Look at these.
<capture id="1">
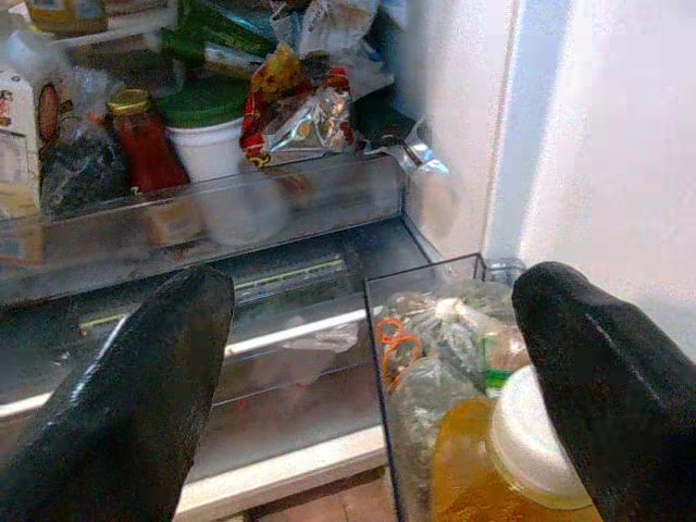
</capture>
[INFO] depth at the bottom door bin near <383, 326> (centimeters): 27.2
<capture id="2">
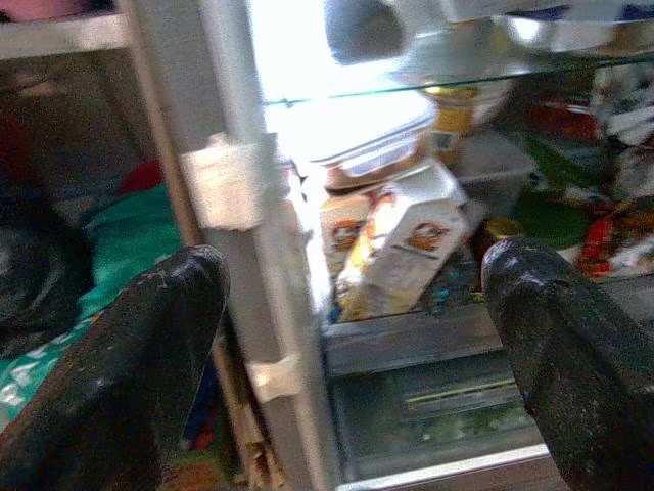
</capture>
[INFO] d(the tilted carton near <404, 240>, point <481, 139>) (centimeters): 18.9
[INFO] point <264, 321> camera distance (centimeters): 24.5
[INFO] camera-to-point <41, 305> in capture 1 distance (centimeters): 47.3
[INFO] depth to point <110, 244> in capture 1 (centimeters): 44.0
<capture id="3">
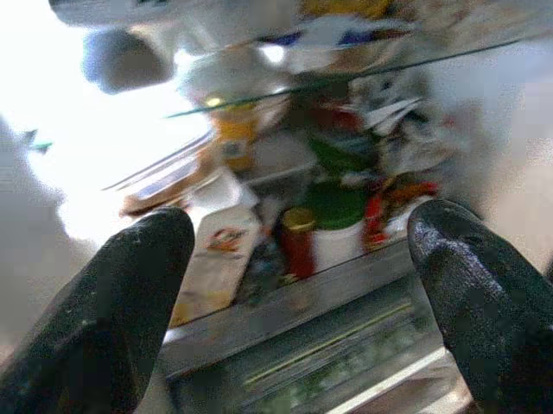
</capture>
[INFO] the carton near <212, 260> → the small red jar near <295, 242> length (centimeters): 11.1
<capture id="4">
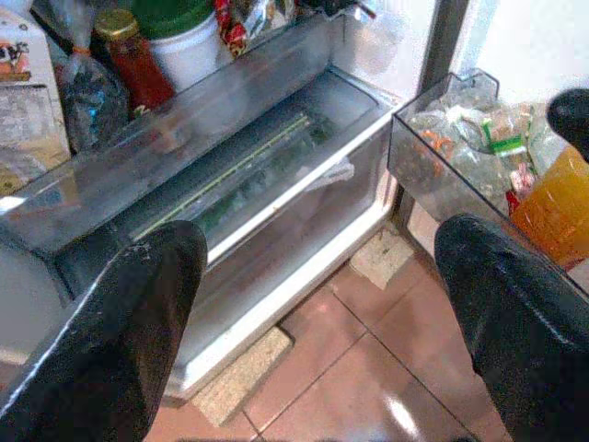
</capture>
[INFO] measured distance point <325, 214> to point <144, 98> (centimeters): 30.9
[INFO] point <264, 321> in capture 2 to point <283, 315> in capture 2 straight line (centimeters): 1.2
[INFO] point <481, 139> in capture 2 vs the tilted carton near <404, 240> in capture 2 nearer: tilted carton near <404, 240> in capture 2
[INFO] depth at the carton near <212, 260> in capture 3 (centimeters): 38.6
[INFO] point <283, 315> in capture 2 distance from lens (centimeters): 24.7
